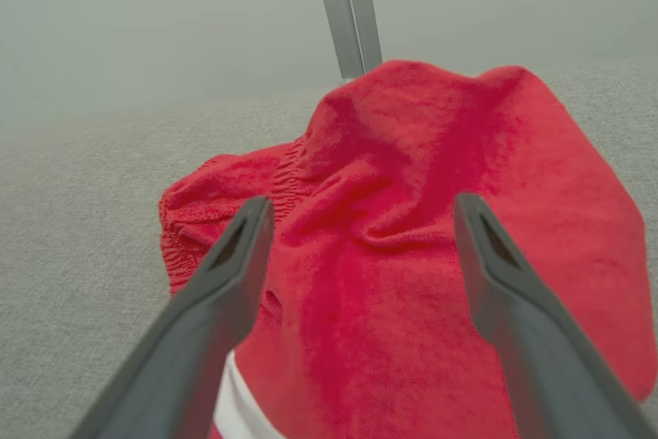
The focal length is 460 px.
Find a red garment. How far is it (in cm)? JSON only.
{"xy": [369, 366], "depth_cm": 13.6}
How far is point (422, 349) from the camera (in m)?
0.134
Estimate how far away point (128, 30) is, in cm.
77.7
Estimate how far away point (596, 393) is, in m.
0.061
